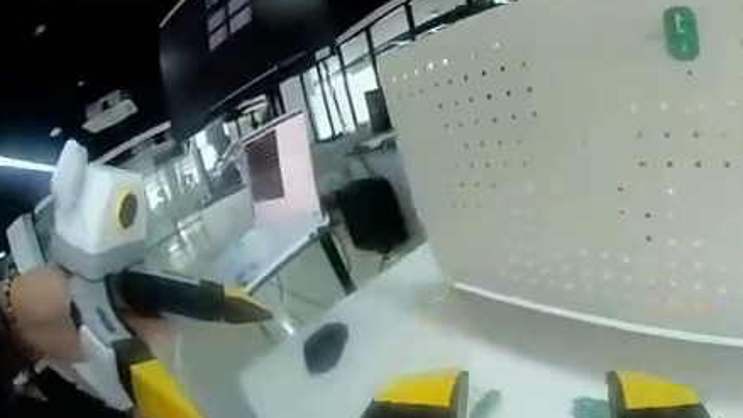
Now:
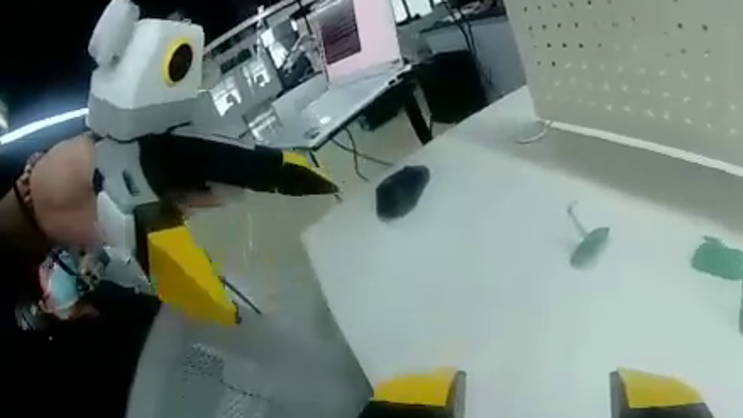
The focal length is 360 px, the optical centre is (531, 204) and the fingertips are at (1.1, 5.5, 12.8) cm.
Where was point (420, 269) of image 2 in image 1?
out of view
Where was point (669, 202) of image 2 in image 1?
[559, 361]
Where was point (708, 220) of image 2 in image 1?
[594, 376]
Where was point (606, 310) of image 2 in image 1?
out of view
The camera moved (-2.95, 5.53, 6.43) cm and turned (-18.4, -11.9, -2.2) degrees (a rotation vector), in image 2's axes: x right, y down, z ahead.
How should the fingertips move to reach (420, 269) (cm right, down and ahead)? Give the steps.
In image 1: out of view, so can't triangulate
Depth ≈ 34.6 cm
Right of the camera ≈ -11.2 cm
Down from the camera ≈ 6.6 cm
Offset = (right, down, depth) - fingertips = (-11.2, 6.6, 34.6) - (1.1, 5.5, 12.8) = (-12.3, 1.1, 21.8) cm
Would the fingertips close on that exact spot? no
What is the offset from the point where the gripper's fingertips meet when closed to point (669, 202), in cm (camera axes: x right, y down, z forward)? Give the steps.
In image 1: (559, 361)
Lens distortion: too large to triangulate
Depth ≈ 33.2 cm
Right of the camera ≈ 13.4 cm
Down from the camera ≈ -0.2 cm
Offset = (right, down, depth) - fingertips = (13.4, -0.2, 33.2) - (1.1, 5.5, 12.8) = (12.3, -5.7, 20.4) cm
Would the fingertips close on that exact spot? no
